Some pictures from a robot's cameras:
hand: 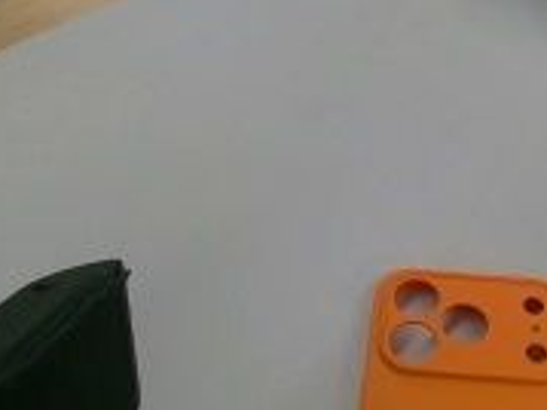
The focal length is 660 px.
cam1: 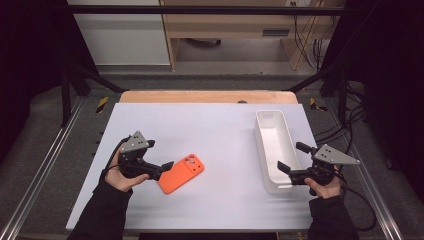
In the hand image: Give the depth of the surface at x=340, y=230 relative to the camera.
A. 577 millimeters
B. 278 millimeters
B
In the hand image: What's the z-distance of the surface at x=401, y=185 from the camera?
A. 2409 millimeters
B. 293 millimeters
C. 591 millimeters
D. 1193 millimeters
B
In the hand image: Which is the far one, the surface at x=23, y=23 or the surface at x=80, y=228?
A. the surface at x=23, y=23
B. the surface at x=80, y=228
A
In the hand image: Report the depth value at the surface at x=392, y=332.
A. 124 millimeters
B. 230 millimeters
B
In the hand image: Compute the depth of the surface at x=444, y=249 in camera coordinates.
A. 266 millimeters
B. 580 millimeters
A
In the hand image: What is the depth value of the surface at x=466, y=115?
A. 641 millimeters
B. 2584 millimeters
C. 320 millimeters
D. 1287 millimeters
C
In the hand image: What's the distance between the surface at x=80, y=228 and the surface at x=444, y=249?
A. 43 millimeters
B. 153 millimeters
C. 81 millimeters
B
